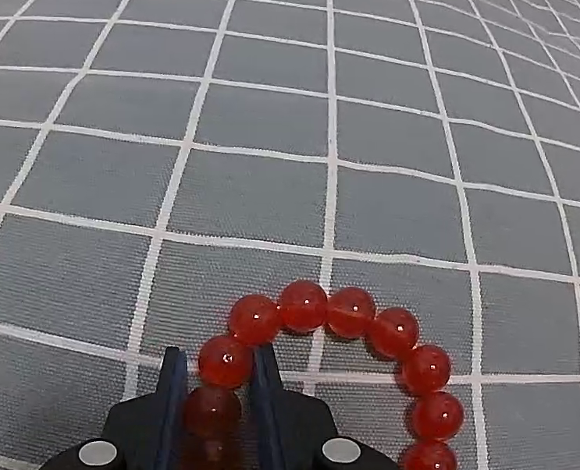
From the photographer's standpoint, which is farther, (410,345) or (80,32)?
(80,32)

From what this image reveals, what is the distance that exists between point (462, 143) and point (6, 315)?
177mm

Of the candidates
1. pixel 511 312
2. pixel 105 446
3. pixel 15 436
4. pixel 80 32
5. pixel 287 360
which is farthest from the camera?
pixel 80 32

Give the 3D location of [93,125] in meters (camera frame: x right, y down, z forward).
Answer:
(-0.068, -0.039, 0.156)

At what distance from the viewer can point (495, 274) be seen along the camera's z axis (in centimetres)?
15.3

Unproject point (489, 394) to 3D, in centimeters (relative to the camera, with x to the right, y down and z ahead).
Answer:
(6.0, 4.6, 12.7)

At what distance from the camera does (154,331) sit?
12.0 centimetres

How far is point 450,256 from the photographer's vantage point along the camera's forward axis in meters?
0.153

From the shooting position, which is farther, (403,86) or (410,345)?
(403,86)

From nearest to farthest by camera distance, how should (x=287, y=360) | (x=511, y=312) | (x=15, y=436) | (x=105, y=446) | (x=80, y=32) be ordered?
1. (x=105, y=446)
2. (x=15, y=436)
3. (x=287, y=360)
4. (x=511, y=312)
5. (x=80, y=32)

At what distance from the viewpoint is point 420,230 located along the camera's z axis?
157mm

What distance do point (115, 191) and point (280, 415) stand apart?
89mm

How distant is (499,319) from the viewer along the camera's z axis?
0.468 feet

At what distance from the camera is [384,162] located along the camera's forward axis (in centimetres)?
17.2

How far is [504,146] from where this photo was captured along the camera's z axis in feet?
0.637

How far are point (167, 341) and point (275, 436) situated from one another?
0.046m

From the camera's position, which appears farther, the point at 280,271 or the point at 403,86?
the point at 403,86

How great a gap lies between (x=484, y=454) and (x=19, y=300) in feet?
0.448

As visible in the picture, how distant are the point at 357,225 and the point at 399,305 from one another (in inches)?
1.17

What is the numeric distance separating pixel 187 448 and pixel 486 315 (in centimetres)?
9.8

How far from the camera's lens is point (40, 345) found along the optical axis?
0.110 meters

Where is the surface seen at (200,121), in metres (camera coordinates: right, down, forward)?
(-0.031, -0.041, 0.166)

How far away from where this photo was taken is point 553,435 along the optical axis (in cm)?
12.3
